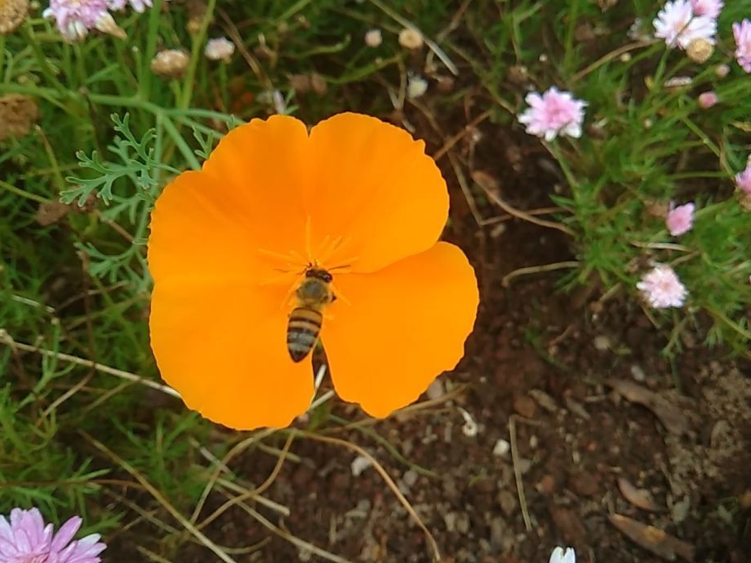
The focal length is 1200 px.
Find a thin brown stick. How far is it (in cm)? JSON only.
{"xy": [388, 482], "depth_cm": 21.4}
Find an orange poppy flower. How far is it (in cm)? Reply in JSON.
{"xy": [274, 251], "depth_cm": 18.1}
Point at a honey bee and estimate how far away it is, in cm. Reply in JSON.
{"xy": [309, 311], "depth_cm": 16.7}
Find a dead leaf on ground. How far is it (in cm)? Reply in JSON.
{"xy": [654, 404], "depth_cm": 22.4}
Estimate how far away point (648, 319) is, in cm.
22.9
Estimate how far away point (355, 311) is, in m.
0.181
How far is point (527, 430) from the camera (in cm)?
22.1
